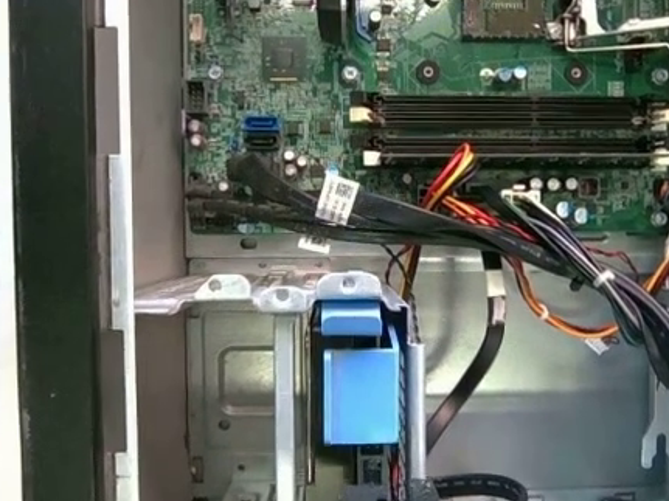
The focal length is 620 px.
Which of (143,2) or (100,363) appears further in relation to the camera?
(143,2)

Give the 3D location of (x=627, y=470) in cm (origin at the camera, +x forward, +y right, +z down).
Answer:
(32.8, 16.0, 12.0)

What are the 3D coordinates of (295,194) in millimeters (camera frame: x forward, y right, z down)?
(243, -15, -22)

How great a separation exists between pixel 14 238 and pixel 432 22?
22.7 centimetres

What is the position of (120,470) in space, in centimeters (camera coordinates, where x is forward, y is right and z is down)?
(15.9, -5.5, 5.7)

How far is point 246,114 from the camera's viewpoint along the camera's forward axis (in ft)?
1.000

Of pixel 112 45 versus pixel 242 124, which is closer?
pixel 112 45

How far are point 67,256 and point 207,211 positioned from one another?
0.478ft

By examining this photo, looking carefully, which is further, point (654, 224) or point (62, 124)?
point (654, 224)

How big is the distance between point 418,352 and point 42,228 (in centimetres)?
10.6

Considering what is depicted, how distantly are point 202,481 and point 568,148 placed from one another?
251 millimetres

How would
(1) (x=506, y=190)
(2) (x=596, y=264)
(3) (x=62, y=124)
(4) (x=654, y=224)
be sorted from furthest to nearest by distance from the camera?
(4) (x=654, y=224) > (1) (x=506, y=190) > (2) (x=596, y=264) > (3) (x=62, y=124)

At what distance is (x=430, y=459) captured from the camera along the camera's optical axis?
1.079 ft

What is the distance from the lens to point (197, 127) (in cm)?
30.2

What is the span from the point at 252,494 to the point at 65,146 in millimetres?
220

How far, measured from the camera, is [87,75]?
15.0cm

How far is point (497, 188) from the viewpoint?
0.993 ft

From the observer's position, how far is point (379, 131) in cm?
29.9

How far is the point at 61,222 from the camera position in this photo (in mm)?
151

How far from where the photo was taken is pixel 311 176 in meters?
0.306

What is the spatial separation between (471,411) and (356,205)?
0.503 ft

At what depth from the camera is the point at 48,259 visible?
0.495 feet

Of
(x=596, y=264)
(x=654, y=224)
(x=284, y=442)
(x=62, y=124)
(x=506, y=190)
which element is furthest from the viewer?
(x=654, y=224)
